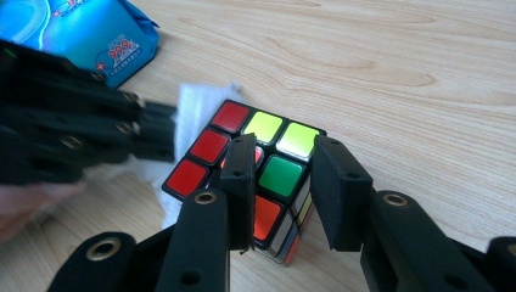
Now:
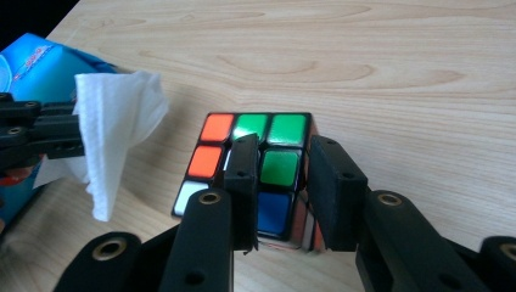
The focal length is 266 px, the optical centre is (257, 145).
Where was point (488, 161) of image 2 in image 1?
out of view
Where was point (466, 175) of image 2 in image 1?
out of view
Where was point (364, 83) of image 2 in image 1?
[424, 91]
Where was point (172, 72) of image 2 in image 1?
[215, 44]
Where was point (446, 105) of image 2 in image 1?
[509, 127]
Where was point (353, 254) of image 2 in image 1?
hidden
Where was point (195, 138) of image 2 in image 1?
hidden
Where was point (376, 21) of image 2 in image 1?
[440, 33]
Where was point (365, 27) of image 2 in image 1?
[428, 37]
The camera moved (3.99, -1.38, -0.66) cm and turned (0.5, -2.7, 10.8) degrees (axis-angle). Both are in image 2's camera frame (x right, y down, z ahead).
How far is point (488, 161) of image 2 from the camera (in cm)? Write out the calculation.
Same point in image 1: out of view, so can't triangulate
Estimated depth: about 13.2 cm
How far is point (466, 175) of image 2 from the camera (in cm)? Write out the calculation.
Same point in image 1: out of view, so can't triangulate
Estimated depth: about 13.3 cm
